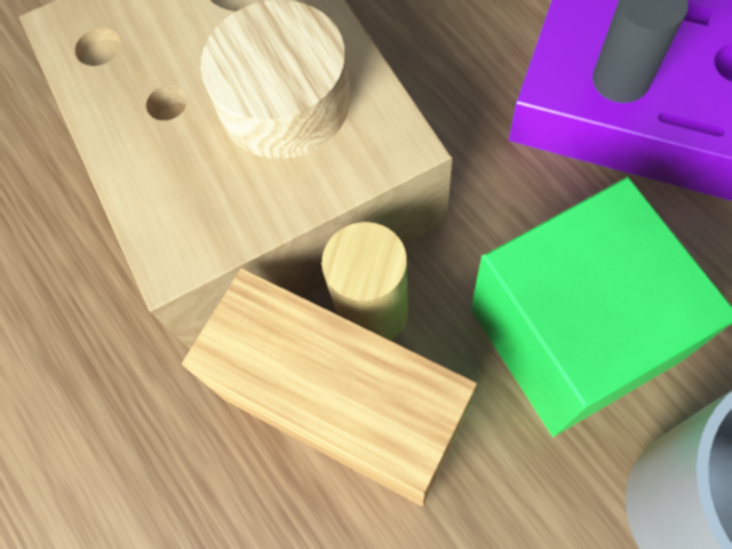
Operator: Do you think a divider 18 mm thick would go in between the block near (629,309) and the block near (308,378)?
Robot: yes
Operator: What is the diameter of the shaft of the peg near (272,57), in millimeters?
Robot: 51 mm
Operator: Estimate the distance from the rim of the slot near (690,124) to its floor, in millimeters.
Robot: 6 mm
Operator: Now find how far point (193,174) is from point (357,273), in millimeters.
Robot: 74 mm
